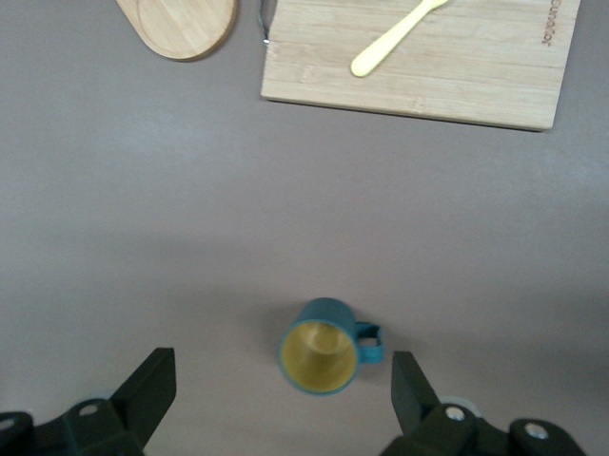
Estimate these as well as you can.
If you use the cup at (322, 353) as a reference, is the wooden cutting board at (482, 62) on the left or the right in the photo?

right

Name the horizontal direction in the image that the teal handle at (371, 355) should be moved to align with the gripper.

left

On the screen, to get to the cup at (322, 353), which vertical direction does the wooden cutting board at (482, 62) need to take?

down

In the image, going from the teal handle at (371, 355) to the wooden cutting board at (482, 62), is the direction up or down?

up

